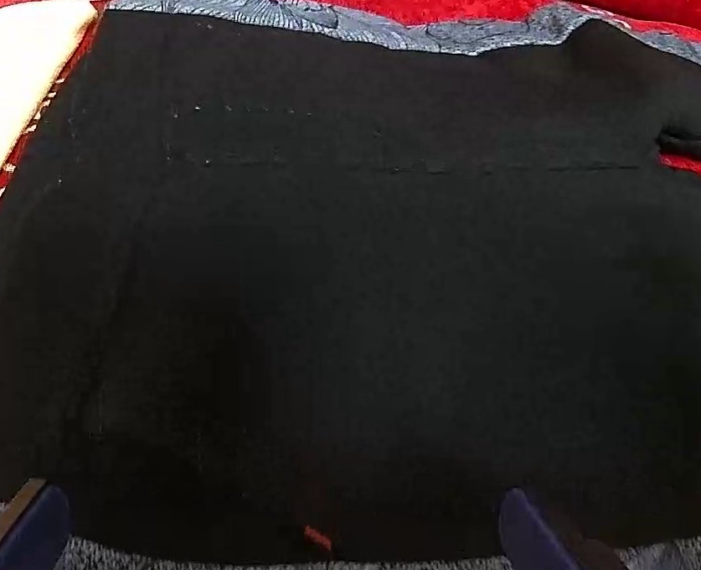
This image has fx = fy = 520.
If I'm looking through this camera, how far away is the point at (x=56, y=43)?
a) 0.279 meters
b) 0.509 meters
a)
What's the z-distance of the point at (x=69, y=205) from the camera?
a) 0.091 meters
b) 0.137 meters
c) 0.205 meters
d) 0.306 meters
c)
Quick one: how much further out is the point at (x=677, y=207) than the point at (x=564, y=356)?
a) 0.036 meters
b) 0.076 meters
a)
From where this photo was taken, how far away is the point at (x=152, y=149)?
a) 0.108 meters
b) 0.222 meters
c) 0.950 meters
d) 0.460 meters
b)
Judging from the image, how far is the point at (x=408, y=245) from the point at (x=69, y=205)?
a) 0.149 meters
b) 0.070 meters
a)
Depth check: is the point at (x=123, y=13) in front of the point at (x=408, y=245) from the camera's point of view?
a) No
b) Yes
a)
